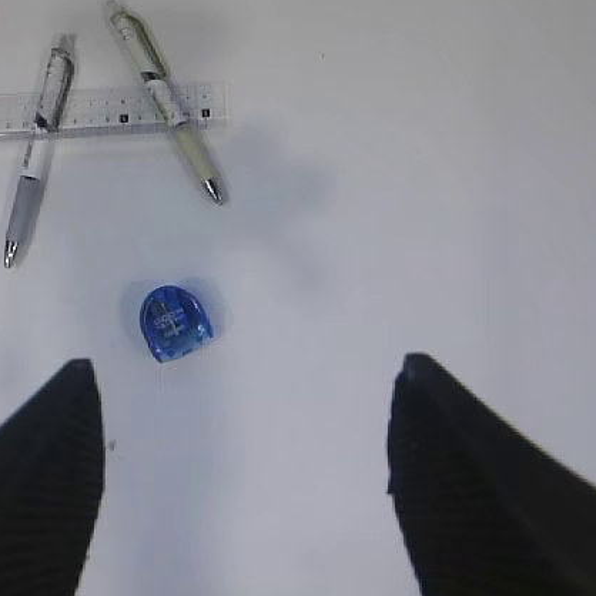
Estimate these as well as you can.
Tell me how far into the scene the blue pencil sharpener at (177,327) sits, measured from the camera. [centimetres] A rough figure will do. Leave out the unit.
39

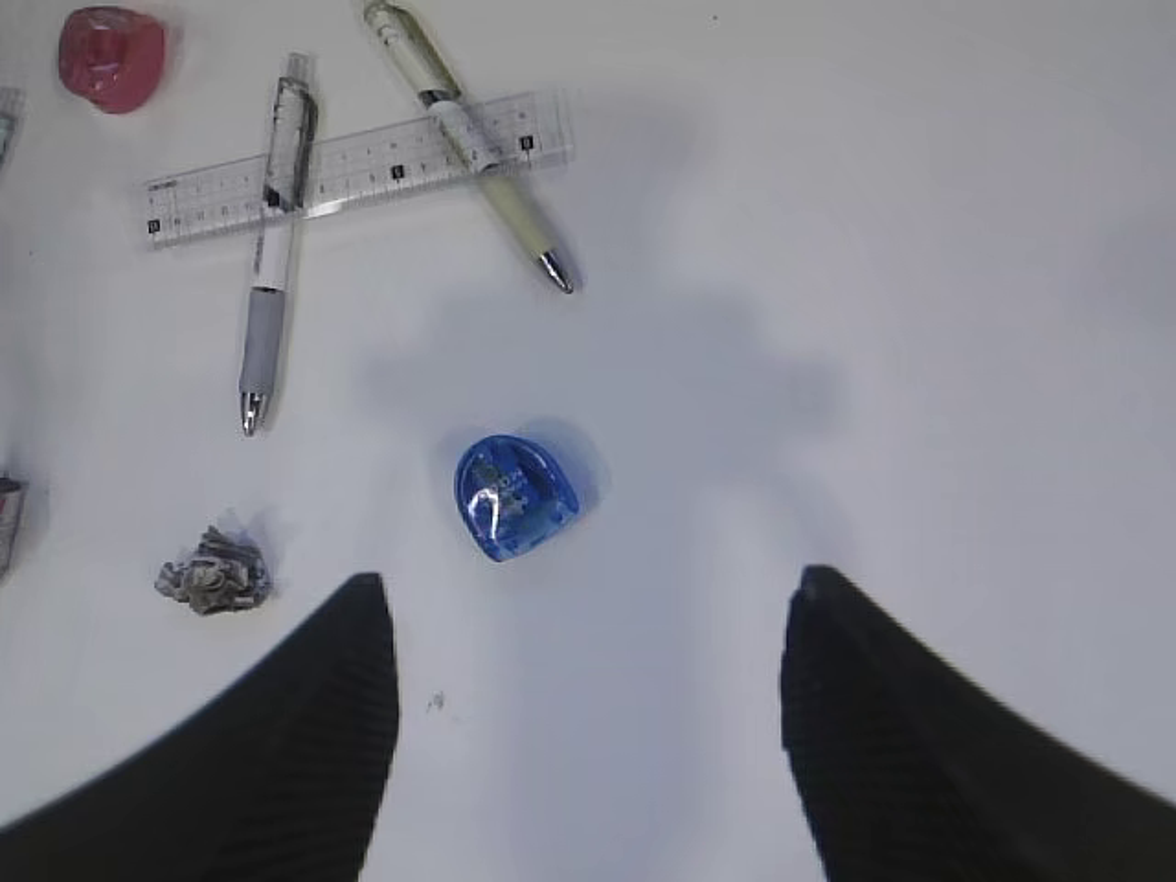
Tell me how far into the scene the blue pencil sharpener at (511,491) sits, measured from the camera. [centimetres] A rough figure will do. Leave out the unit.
30

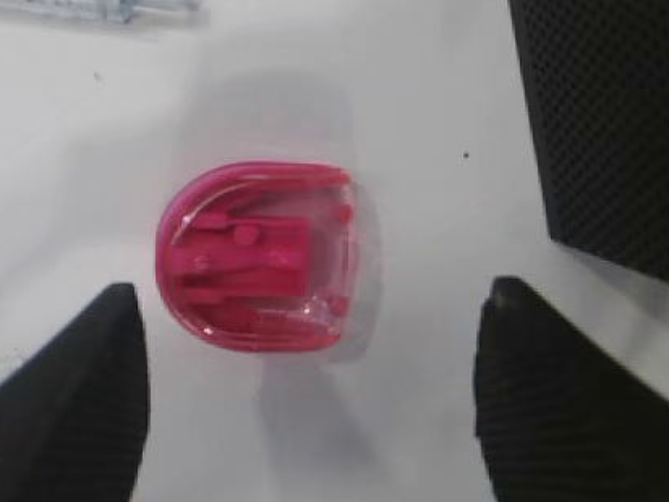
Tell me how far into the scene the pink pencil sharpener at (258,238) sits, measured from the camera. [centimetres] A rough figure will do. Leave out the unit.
16

